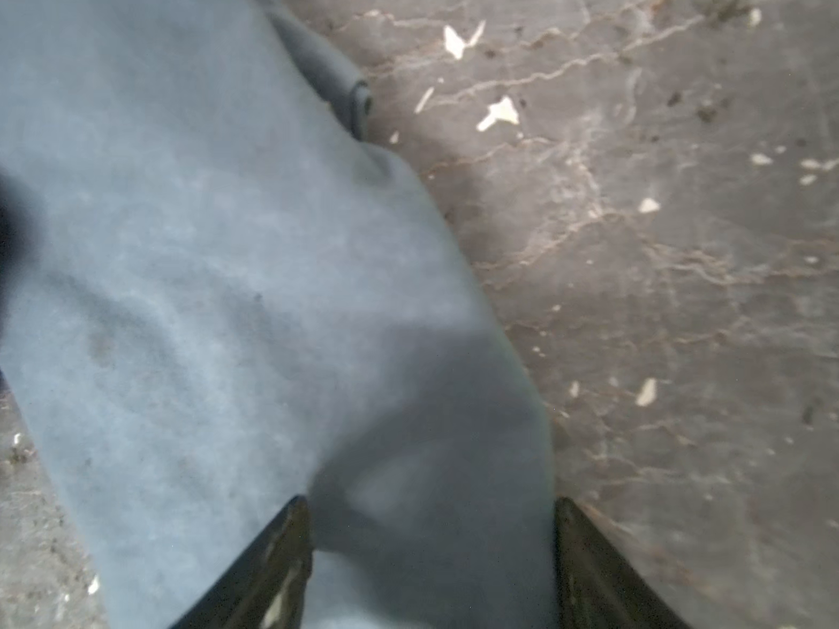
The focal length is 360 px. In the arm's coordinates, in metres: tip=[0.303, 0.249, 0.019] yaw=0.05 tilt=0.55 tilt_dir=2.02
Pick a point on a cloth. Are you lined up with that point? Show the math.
Cloth: pixel (248, 342)
Where the gripper would land: (429, 514)
Gap right in the picture ≈ -0.047 m
Gap up in the picture ≈ 0.042 m
Picture right, in the arm's axes = (cos(yaw), sin(yaw)) = (cos(0.05), sin(0.05)) = (0.999, 0.050)
Picture up, in the arm's axes = (-sin(yaw), cos(yaw)) = (-0.050, 0.999)
Move = gap right × picture right + gap up × picture up = -0.047 × (0.999, 0.050) + 0.042 × (-0.050, 0.999) = (-0.049, 0.040) m
Goal = tip + move = (0.303, 0.249) + (-0.049, 0.040) = (0.254, 0.289) m
Length of the move = √((-0.049)² + 0.040²) = 0.063 m
Lined up (within 0.02 m)? 0.063 ≥ 0.02, so no
